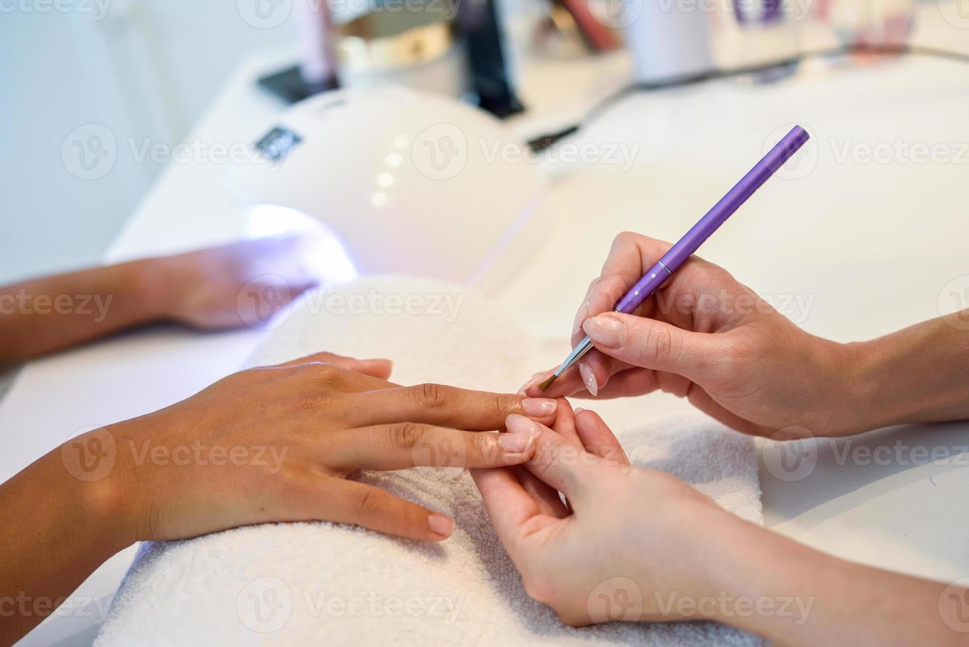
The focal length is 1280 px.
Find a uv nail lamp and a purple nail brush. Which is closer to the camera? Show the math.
Uv nail lamp: at (401, 182), depth: about 69.5 cm
Purple nail brush: at (696, 237), depth: about 51.4 cm
Depths: 51.4 < 69.5
Closer: purple nail brush
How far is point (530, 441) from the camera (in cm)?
49.9
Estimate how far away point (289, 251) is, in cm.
72.7
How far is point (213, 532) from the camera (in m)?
0.490
